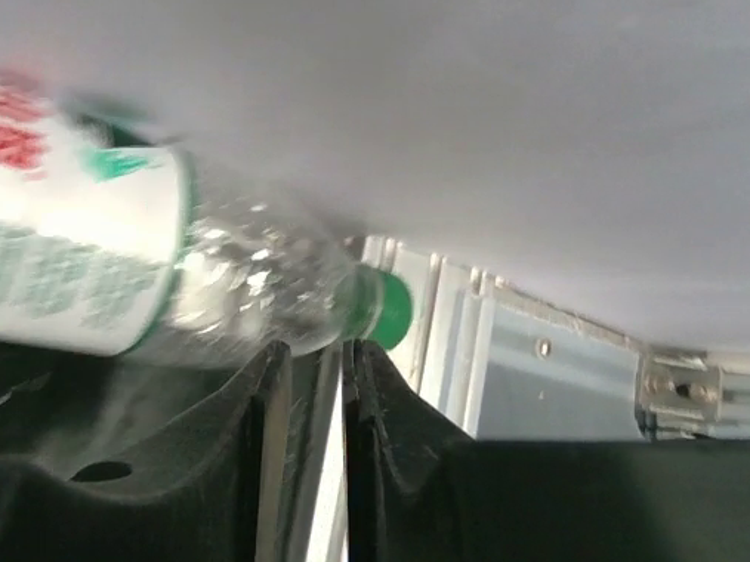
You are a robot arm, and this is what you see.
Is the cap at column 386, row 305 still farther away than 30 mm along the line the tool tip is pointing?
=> yep
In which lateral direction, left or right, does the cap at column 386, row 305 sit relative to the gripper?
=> right
